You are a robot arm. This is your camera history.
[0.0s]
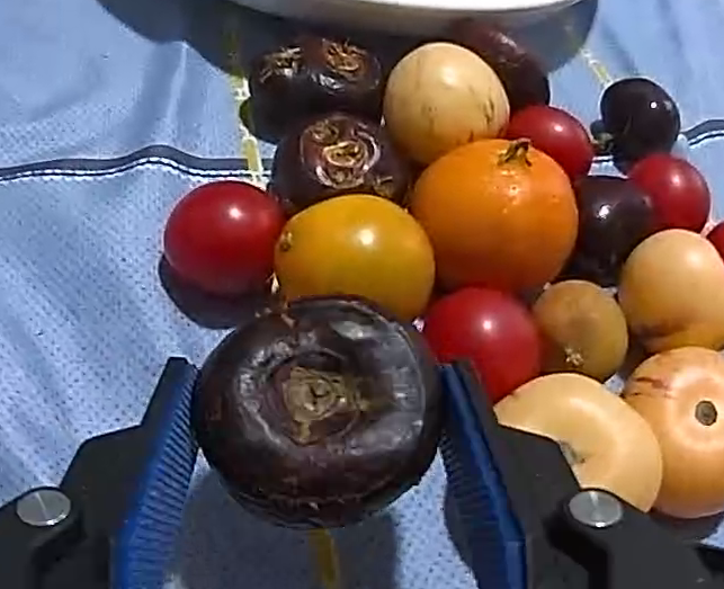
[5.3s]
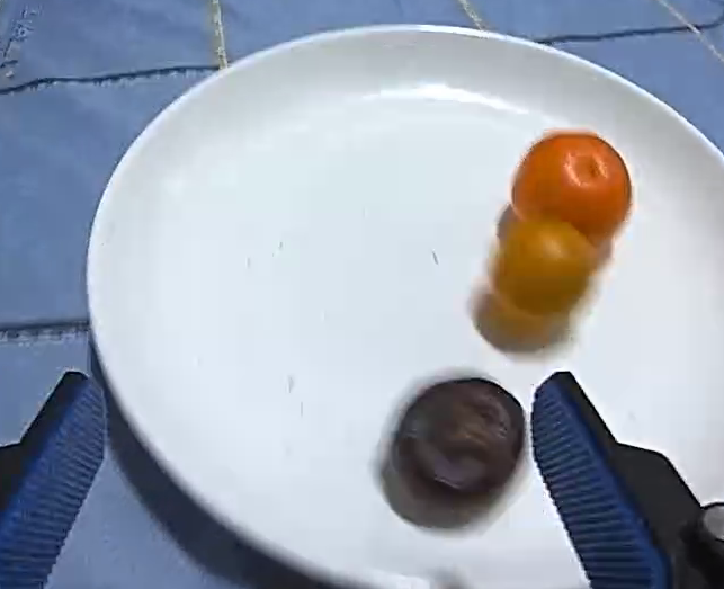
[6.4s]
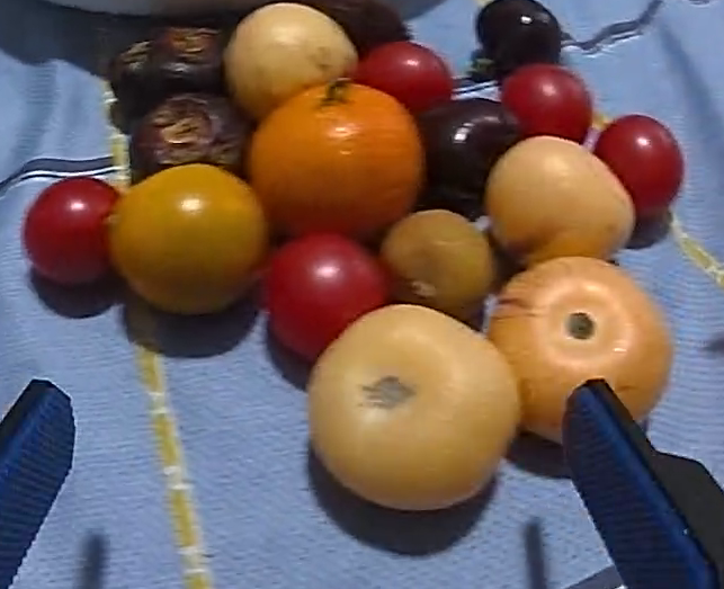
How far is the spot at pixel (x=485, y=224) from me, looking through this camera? 194mm
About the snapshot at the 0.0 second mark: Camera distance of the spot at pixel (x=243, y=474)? 104mm
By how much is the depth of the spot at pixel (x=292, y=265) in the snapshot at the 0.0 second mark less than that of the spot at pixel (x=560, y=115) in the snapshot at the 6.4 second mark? 36mm
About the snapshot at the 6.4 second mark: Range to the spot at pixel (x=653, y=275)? 184mm
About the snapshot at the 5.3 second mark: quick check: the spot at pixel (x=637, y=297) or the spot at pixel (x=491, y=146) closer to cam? the spot at pixel (x=637, y=297)
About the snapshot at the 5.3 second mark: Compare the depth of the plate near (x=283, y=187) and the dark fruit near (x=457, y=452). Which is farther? the plate
